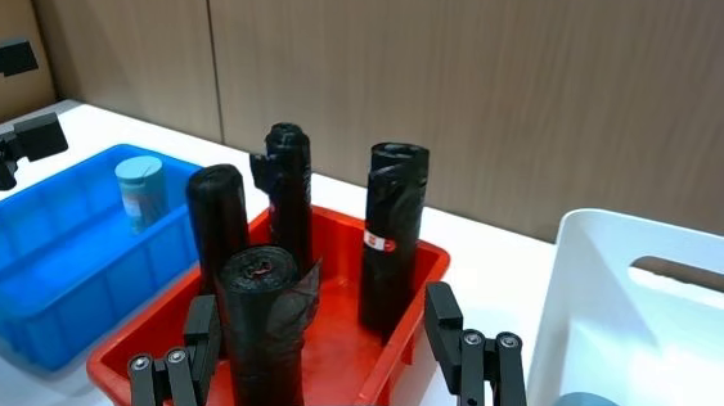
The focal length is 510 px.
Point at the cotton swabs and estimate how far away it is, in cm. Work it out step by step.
Pixel: (139, 193)
Endpoints: (123, 197), (165, 186)
Apparent size = √((165 - 123)² + (197 - 186)²) = 43 px
True size ≈ 4.4 cm
Depth = focal length · true size / apparent size = 510 · 4.4 / 43 = 52.2 cm
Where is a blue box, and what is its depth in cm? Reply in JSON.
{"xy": [14, 275], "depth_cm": 50.8}
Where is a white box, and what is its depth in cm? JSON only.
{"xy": [607, 280], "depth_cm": 41.1}
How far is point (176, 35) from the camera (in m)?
0.723
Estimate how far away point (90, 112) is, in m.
0.880
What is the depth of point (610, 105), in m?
0.463
